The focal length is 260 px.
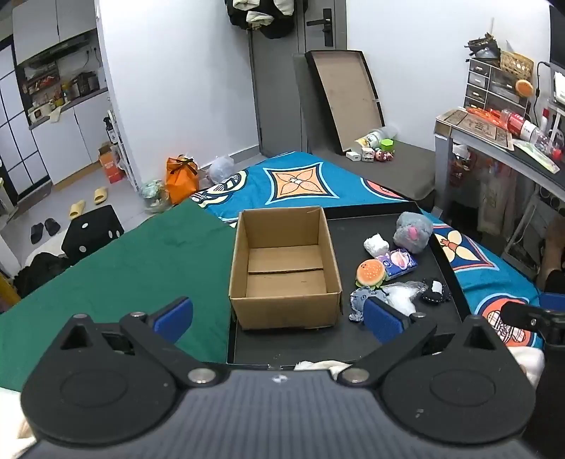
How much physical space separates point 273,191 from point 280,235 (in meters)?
0.236

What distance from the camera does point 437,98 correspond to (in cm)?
80.4

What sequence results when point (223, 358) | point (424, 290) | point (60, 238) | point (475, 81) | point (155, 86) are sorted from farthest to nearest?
point (60, 238), point (155, 86), point (475, 81), point (424, 290), point (223, 358)

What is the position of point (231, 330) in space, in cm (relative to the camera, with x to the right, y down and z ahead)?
(-7.6, 15.3, 40.4)

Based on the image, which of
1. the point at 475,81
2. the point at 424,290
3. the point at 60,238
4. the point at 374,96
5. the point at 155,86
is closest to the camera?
the point at 424,290

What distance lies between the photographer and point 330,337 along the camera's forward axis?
39.5 cm

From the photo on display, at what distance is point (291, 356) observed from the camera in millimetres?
375

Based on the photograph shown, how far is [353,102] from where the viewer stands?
965 millimetres

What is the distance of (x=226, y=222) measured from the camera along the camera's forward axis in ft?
2.135

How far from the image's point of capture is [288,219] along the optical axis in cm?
51.1

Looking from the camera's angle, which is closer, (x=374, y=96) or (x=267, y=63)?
(x=374, y=96)

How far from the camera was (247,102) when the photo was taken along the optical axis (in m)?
1.666

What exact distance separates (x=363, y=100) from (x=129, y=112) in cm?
125.7

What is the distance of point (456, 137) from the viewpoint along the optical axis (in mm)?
477

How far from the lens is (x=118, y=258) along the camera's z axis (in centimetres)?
58.5

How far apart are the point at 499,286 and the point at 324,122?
80.1 centimetres

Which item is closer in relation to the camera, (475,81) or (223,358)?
(223,358)

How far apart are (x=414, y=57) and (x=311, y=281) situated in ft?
3.243

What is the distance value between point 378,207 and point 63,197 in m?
2.730

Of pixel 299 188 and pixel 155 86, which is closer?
pixel 299 188

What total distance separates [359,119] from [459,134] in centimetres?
58.5

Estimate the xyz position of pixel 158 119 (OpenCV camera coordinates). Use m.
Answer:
(-0.721, -0.697, 1.355)

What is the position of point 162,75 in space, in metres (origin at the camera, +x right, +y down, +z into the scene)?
(-0.677, -0.933, 1.212)
